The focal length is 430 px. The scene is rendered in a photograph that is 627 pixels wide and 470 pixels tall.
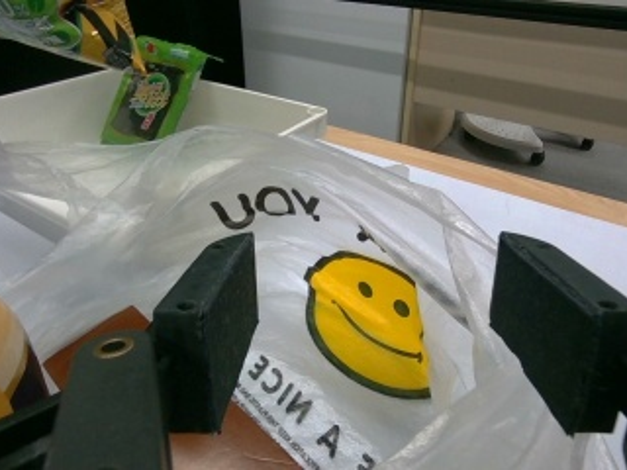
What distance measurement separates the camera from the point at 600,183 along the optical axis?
1634 millimetres

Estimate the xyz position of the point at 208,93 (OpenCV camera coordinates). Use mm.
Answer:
(-113, -155, 471)

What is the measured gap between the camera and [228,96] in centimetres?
45.7

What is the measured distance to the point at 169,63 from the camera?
47.1 centimetres

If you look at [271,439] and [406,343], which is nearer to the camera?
[271,439]

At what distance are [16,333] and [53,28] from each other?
0.593 feet

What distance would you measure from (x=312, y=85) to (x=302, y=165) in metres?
1.576

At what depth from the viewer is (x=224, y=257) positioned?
0.300ft

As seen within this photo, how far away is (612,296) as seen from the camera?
6.7cm

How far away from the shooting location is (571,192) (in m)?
0.459

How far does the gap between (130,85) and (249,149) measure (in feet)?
1.083

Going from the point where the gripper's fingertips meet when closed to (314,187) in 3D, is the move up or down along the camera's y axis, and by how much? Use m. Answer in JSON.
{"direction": "up", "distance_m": 0.033}

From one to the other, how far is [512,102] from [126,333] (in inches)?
59.83

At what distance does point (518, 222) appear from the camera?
15.10 inches

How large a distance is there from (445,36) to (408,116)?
1.001 feet

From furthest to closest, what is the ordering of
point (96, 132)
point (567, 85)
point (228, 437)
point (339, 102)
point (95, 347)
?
1. point (339, 102)
2. point (567, 85)
3. point (96, 132)
4. point (228, 437)
5. point (95, 347)

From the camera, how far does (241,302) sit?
0.092 metres

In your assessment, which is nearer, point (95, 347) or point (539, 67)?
point (95, 347)

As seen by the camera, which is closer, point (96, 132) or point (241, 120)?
point (241, 120)

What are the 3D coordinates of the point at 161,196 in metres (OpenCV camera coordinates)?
(-0.091, -0.023, 0.262)

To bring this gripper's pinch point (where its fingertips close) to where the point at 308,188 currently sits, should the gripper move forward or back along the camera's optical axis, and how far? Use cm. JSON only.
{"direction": "forward", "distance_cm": 12.8}

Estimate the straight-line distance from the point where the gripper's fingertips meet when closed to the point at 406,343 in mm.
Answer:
162

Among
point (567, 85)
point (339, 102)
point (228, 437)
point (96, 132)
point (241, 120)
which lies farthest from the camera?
point (339, 102)

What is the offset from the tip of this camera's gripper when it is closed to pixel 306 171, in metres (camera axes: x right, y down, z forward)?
(-0.019, -0.041, 0.122)

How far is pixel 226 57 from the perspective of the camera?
5.250 ft

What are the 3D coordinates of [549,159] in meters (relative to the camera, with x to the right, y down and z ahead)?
(1.037, -0.331, 1.802)

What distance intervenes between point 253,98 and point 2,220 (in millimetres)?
256
